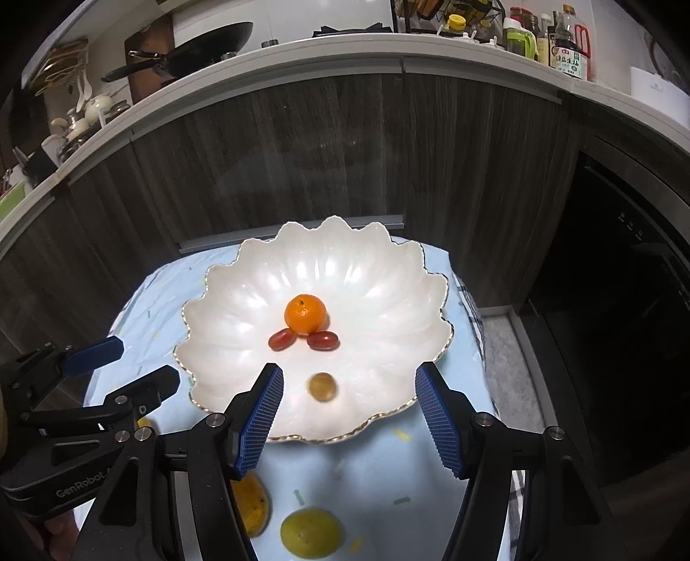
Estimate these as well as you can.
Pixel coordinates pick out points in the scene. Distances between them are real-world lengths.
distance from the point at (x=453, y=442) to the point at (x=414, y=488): 160 mm.
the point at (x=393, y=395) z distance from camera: 210 mm.
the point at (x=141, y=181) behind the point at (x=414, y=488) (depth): 268 mm.
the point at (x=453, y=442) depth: 70 mm.
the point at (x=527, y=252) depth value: 611 mm.
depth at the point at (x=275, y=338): 280 mm.
